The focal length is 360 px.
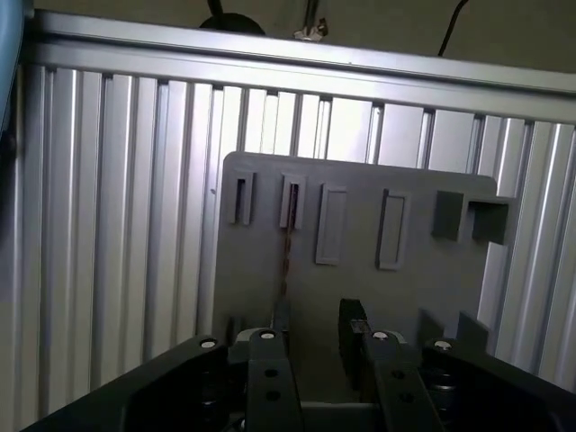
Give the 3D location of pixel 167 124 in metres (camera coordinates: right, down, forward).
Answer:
(-0.088, -0.070, 0.259)

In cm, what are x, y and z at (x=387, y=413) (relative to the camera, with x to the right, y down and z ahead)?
(2.0, 4.0, 7.3)

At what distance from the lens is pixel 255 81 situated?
25.8 centimetres

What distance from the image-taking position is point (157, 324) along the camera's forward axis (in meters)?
0.275

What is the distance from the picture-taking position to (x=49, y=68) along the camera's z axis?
9.99 inches

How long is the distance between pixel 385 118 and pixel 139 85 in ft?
0.598

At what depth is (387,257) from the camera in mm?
263

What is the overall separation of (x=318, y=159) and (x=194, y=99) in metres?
0.100

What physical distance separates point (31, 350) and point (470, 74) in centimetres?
39.6

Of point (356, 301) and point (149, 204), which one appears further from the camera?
point (149, 204)

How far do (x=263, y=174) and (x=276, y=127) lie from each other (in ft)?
0.122

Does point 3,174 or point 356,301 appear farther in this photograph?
point 3,174

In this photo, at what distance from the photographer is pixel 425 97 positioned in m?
0.265

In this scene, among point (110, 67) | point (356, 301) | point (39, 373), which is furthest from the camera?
point (39, 373)

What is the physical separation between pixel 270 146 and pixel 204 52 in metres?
0.082

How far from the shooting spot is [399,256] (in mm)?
261

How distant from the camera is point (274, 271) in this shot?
0.874 ft

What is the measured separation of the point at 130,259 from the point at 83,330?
68mm

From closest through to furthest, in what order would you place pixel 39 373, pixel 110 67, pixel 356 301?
pixel 356 301
pixel 110 67
pixel 39 373

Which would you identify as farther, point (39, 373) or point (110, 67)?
point (39, 373)

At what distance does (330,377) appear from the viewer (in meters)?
0.279

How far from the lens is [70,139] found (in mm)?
257

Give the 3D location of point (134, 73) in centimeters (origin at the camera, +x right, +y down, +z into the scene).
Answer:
(-11.1, -10.5, 25.4)
